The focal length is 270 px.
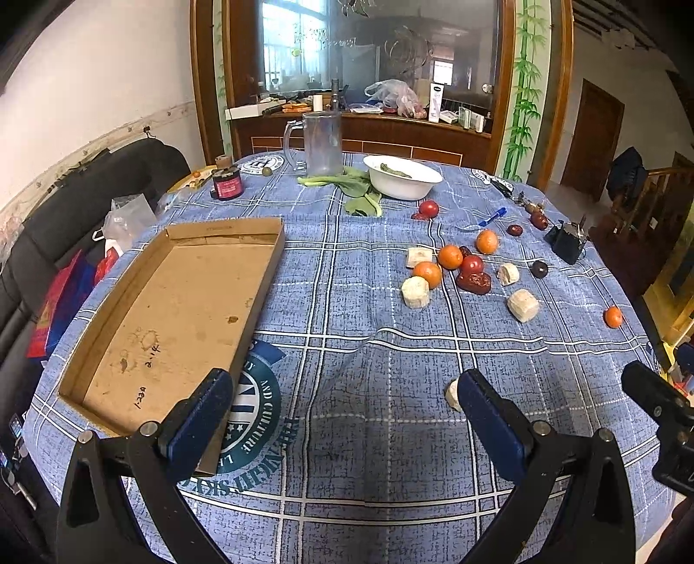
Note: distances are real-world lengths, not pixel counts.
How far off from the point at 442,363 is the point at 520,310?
4.63 inches

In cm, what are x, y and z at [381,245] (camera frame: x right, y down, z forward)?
(4.8, -6.3, 35.4)

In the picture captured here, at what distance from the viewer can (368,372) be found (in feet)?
0.73

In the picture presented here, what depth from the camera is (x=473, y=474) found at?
153 mm

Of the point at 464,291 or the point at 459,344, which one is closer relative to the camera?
the point at 459,344

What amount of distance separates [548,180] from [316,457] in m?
1.22

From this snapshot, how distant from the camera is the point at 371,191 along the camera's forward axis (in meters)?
0.48

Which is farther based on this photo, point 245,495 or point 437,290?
point 437,290

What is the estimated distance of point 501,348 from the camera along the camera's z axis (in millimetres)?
238

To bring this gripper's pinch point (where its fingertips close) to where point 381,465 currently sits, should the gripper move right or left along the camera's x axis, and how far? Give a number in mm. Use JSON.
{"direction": "right", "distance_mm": 27}

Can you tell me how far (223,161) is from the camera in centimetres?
42.6

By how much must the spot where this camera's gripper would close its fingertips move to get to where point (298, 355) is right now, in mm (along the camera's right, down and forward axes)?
(-43, 24, 104)

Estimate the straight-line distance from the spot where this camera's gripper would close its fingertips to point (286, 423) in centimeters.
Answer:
10.1

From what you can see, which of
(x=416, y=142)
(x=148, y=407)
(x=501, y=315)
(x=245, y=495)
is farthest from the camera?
(x=416, y=142)

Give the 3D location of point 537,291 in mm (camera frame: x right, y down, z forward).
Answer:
(265, 0, 300)

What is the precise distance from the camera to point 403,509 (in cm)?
13.9

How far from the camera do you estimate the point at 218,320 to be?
0.26m

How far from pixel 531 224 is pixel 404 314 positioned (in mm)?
399

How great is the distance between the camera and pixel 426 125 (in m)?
0.83

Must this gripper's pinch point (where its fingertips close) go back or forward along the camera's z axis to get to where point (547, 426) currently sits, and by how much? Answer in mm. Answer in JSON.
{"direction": "back", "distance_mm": 73}

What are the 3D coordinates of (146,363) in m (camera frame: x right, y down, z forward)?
(-0.207, 0.075, 0.212)

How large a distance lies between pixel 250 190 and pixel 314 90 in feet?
3.09

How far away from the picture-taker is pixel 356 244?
1.177 feet

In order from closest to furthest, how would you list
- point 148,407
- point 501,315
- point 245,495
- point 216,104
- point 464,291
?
point 245,495, point 148,407, point 501,315, point 464,291, point 216,104

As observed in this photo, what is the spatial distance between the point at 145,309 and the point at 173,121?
5.117 feet

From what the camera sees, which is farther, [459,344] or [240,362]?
[459,344]

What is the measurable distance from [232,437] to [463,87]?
4.304ft
